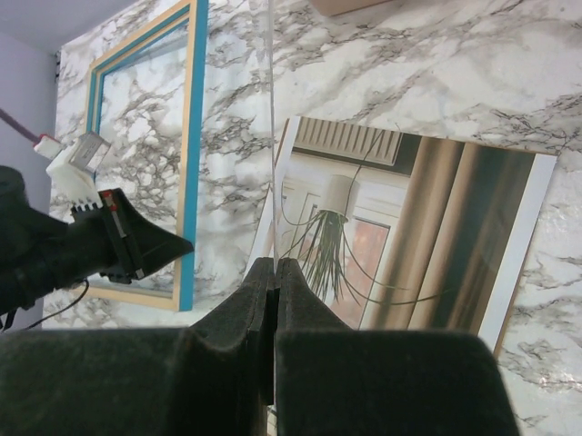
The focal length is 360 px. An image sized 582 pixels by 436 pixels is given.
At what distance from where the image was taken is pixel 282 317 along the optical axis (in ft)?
0.279

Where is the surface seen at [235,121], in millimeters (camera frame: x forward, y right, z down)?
(525, -86, -145)

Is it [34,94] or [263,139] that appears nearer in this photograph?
[263,139]

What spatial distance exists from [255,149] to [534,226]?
13.52 inches

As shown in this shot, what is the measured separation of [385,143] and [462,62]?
11.8 centimetres

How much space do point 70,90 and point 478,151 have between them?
0.788 meters

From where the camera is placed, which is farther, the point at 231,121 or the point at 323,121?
the point at 231,121

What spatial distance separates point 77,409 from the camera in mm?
30

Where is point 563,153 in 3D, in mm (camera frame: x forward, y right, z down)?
(334, 256, -63)

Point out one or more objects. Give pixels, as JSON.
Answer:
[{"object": "thin clear pane", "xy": [273, 163]}]

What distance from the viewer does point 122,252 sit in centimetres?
35.9

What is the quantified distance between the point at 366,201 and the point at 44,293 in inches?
13.24

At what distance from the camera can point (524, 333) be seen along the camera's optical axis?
334 mm

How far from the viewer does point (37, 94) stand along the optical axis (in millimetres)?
790

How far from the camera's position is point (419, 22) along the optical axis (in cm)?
41.2

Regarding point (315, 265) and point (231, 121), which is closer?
point (315, 265)

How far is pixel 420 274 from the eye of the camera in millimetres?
379

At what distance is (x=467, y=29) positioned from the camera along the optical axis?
1.268 ft
